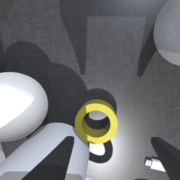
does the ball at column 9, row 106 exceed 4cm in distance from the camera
yes
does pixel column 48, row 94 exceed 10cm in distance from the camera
yes
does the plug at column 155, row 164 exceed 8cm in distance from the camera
yes
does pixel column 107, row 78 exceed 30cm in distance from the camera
no
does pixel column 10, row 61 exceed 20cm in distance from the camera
no
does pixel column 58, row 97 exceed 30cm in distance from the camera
no
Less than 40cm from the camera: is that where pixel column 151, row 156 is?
yes
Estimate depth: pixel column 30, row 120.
11.2cm
